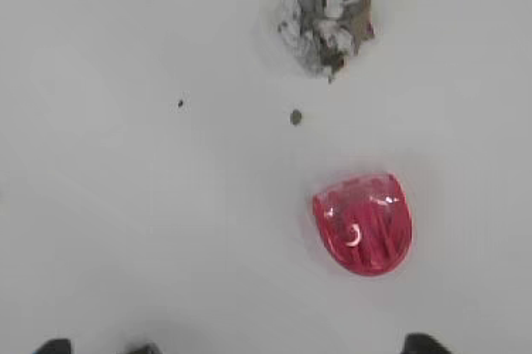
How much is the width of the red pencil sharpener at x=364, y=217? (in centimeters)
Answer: About 3.7 centimeters across.
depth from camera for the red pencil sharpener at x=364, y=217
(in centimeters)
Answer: 28.2 centimeters or so.
